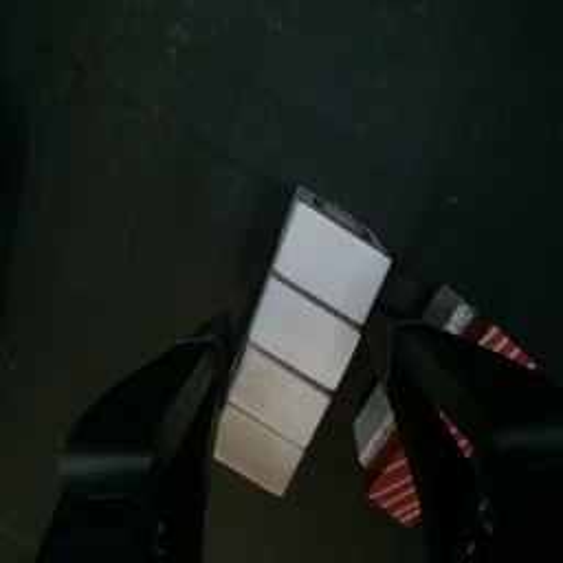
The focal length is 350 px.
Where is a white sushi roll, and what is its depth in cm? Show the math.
Location: (308, 330)
Edges: (248, 324), (346, 364)
Apparent span = √((346 − 248)² + (364 − 324)²) = 106 px
Physical span ≈ 3.9 cm
Distance from the camera = focal length × physical span / apparent span = 350 × 3.9 / 106 = 12.9 cm
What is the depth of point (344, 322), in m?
0.130
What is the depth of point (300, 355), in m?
0.134
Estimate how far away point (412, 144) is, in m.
0.147
